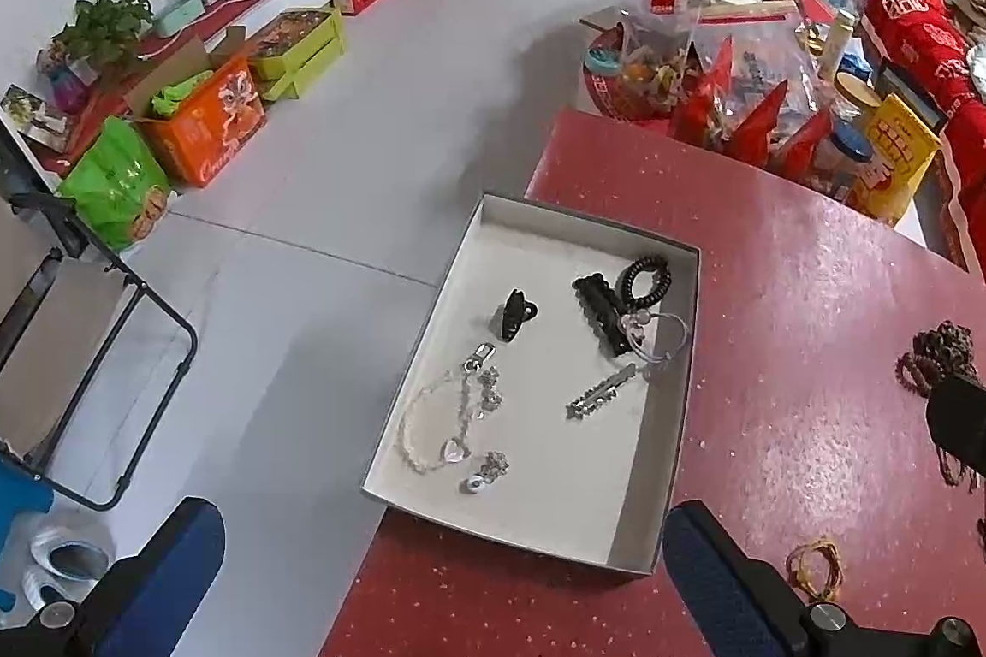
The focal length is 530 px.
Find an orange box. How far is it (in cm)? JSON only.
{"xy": [210, 127], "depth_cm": 128.2}
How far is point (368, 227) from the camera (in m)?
1.241
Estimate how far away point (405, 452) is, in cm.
39.2
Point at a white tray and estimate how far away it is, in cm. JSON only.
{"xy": [585, 490], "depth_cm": 37.0}
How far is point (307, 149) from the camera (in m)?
1.410
